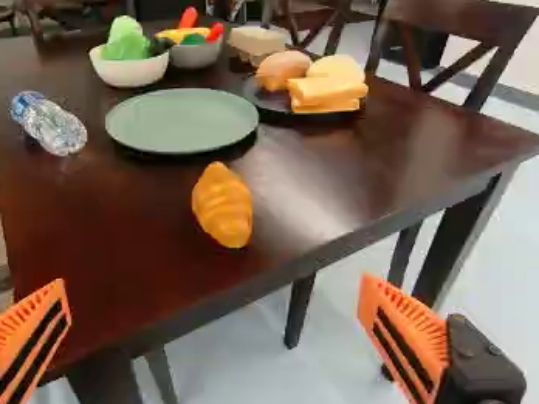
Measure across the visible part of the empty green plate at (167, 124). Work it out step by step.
Actual size ≈ 24.6 cm
Endpoints: (106, 124), (257, 124)
Apparent size = 257 − 106 = 151 px
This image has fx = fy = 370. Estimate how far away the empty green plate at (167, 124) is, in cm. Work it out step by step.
Depth = focal length × actual size / apparent size = 370 × 24.6 / 151 = 60.3 cm
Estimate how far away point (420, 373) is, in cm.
13.0
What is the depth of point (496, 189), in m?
0.619
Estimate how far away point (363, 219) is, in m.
0.427
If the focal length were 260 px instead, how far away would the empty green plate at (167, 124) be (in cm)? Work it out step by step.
Depth = focal length × actual size / apparent size = 260 × 24.6 / 151 = 42.4 cm
